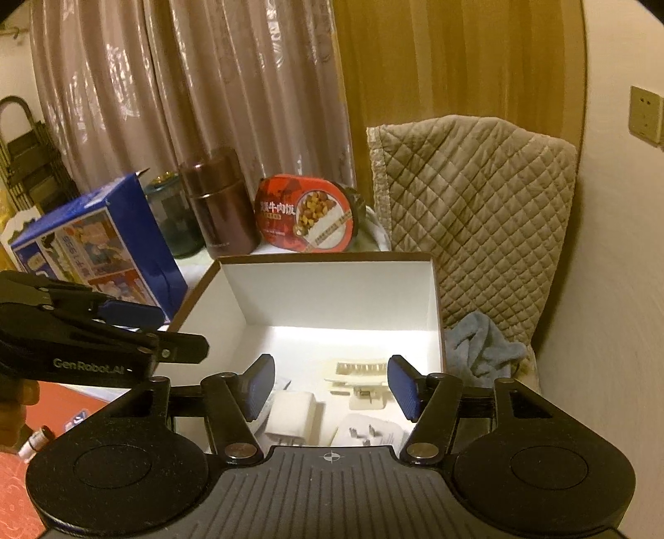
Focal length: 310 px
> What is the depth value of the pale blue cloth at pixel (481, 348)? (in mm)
Roughly 554 millimeters.
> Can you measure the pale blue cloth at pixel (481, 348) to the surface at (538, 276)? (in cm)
Straight line: 20.5 centimeters.
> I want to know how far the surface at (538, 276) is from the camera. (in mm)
The surface at (538, 276) sits about 557 millimeters away.
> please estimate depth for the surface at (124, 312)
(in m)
Its depth is about 0.188 meters.
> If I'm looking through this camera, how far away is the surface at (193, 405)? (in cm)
8.3 centimeters.
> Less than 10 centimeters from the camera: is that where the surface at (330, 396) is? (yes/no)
No
